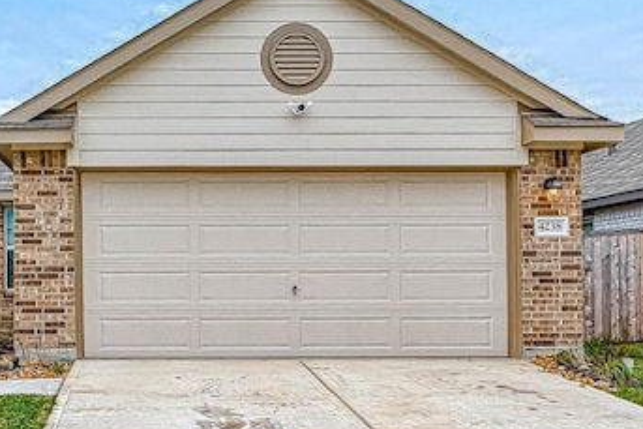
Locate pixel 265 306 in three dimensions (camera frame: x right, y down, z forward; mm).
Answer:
(-683, 1103, 10432)

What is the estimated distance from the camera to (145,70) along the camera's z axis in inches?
394

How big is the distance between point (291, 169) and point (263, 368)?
7.83 feet

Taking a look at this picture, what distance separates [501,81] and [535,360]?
10.9 feet

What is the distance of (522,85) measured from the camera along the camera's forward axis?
10394 mm

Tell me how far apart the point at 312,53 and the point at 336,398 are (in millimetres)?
4244

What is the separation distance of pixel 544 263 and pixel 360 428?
466cm

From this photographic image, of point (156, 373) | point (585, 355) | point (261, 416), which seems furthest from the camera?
point (585, 355)

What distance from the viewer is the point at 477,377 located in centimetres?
923

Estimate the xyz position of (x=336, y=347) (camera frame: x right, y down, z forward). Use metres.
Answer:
(0.17, 1.60, 10.53)

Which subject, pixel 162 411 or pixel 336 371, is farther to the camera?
pixel 336 371

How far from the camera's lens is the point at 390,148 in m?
10.3

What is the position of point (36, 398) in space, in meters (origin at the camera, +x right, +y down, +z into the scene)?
(-2.59, 1.67, 7.75)

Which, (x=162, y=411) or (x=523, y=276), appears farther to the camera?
(x=523, y=276)

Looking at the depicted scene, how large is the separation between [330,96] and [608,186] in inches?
367

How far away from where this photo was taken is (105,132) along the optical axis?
9965mm

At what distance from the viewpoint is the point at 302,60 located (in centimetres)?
1017

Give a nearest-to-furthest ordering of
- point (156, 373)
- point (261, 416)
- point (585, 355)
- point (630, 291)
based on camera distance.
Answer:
1. point (261, 416)
2. point (156, 373)
3. point (585, 355)
4. point (630, 291)

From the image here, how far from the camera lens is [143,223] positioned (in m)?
10.3

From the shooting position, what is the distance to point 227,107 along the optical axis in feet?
33.3

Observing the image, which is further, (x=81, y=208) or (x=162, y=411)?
(x=81, y=208)

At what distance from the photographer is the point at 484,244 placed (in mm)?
10707

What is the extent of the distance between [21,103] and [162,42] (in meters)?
1.76
